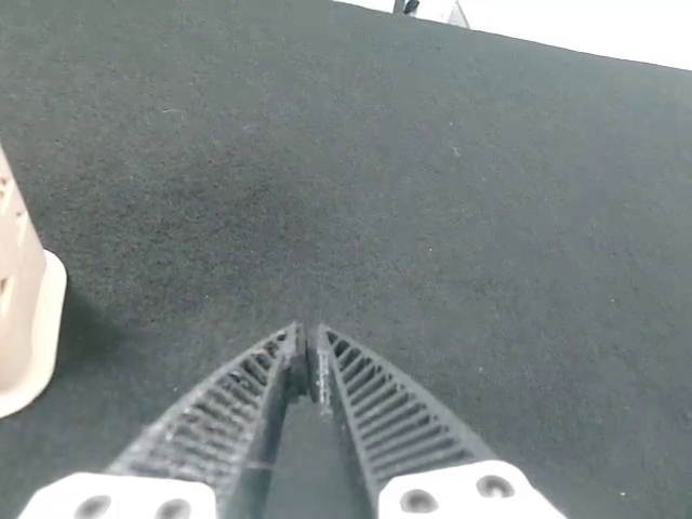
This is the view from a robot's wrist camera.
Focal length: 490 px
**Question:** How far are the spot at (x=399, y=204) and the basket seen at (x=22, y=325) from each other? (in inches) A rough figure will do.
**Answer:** 8 in

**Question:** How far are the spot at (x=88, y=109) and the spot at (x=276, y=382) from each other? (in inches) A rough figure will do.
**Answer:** 10 in

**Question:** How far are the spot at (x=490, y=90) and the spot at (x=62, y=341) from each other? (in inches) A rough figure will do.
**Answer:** 13 in

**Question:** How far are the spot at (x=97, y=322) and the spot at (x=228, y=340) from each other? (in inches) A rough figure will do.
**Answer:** 2 in

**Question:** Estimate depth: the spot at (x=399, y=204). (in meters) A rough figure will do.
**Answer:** 0.29 m

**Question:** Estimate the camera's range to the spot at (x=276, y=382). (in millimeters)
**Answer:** 112 mm

